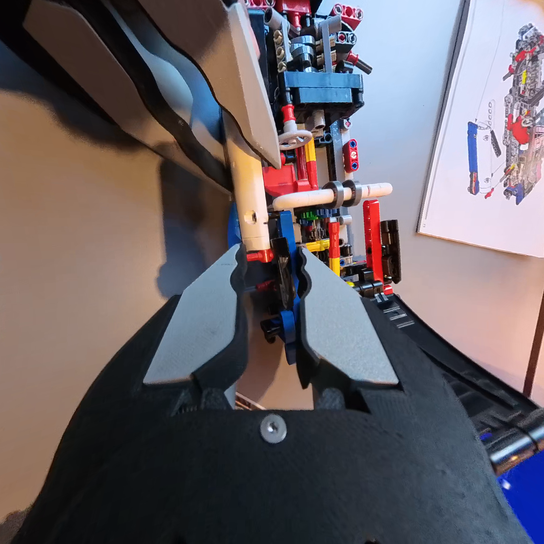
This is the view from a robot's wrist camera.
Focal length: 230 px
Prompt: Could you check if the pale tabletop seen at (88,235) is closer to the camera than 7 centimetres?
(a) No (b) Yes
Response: (a) No

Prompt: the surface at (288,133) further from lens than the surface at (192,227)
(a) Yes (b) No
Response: (b) No

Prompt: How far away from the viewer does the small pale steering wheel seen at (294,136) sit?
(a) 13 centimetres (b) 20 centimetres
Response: (a) 13 centimetres

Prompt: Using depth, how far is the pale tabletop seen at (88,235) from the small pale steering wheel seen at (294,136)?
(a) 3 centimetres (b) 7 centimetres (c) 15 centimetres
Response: (c) 15 centimetres

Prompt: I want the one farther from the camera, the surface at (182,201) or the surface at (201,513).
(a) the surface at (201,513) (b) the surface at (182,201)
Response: (b) the surface at (182,201)

